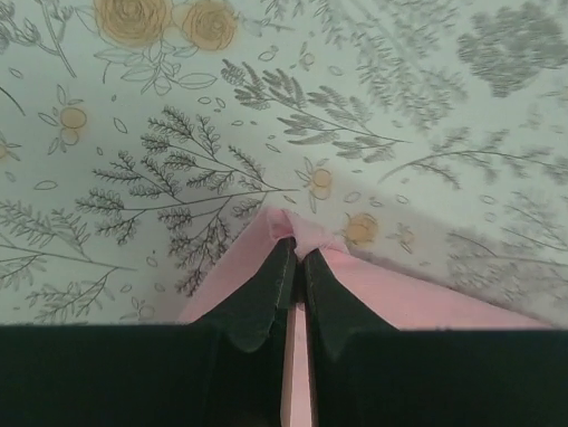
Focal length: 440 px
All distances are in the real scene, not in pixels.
How distant is the spot at pixel [39, 228] from the spot at pixel [342, 255]? Round it.
Answer:
17cm
i need the depth for the spot at pixel [39, 228]
Round it.
Answer:
24cm
For this photo, is the spot at pixel [342, 255] or the spot at pixel [300, 272] closer to the camera?
Answer:
The spot at pixel [300, 272]
Work out how far the spot at pixel [218, 290] is from the camera's viewpoint. Round it.
Answer:
25cm
Please determine how far apart the spot at pixel [218, 290] and the spot at pixel [300, 272] are. Round it.
Answer:
14cm
